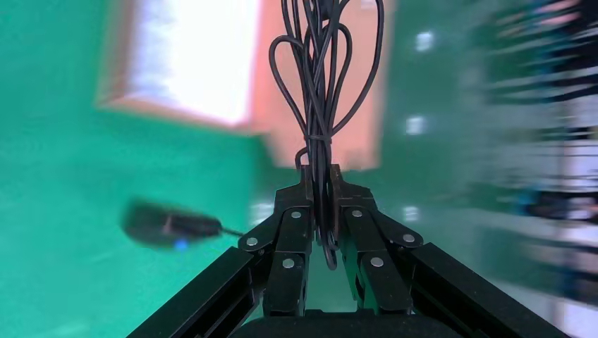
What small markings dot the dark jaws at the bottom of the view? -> Round, silvery screw heads
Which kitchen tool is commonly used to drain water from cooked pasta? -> A colander
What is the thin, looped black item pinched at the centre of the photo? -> It is a bundled black cable.
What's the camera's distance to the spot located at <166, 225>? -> The spot located at <166, 225> sits about 32.8 centimetres away.
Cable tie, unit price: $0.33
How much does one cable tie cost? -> One cable tie costs $0.33.
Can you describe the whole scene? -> A black gripper holds a bundle of dark cable above a green surface. Behind it, out of focus, are a bright white area with a brownish edge, a peach-coloured patch and a dark object with a small blue spot. More dark, blurry items are along the right side.
